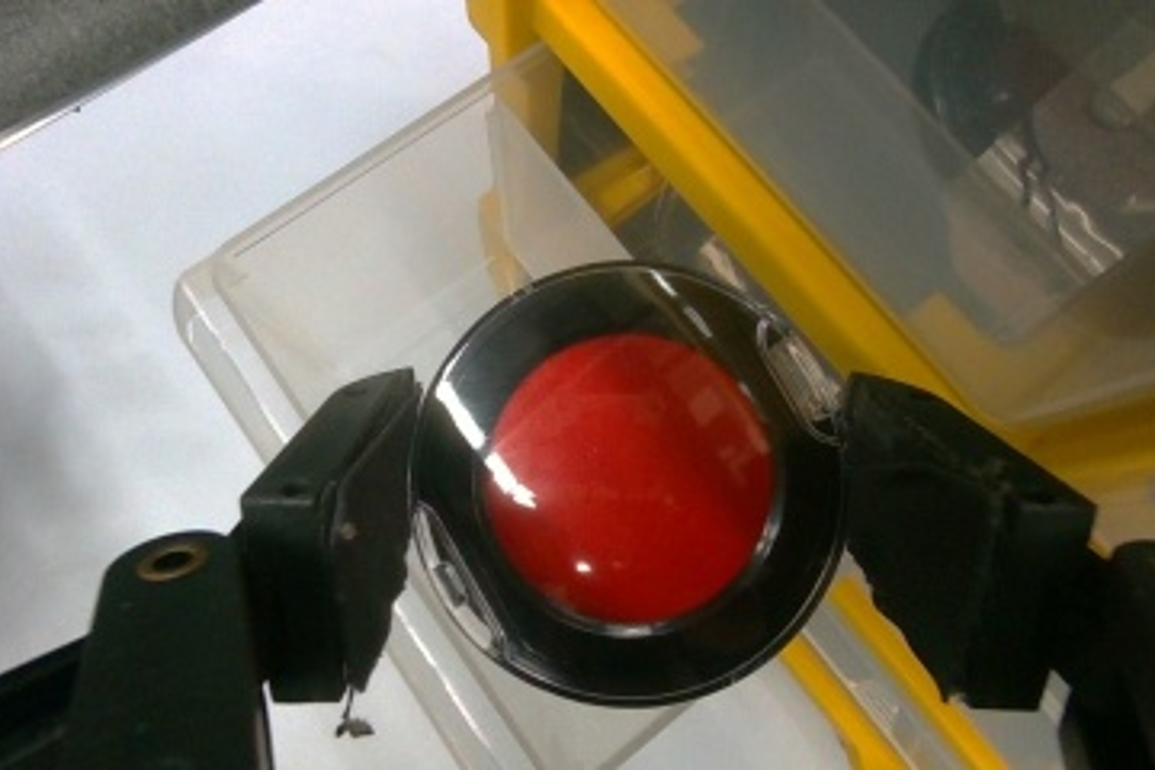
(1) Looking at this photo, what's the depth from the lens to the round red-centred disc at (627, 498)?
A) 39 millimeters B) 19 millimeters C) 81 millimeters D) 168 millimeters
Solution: C
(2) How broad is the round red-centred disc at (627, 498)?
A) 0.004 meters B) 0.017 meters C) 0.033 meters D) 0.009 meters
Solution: C
